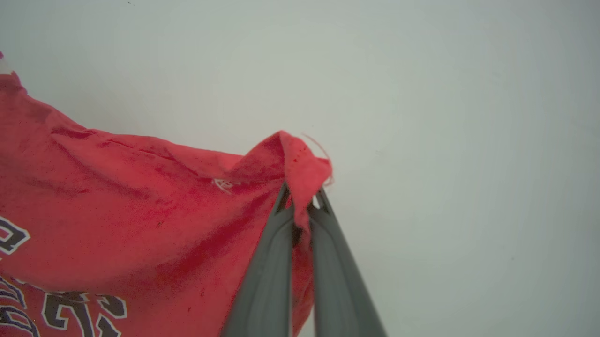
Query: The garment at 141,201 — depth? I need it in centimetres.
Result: 18.5 centimetres
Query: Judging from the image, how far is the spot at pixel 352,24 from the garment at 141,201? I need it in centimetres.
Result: 31.5 centimetres
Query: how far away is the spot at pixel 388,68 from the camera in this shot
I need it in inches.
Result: 11.4 inches
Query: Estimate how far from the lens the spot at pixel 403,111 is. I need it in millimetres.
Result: 291 millimetres
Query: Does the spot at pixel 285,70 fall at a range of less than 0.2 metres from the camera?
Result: No
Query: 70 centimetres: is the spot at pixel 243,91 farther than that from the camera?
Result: No
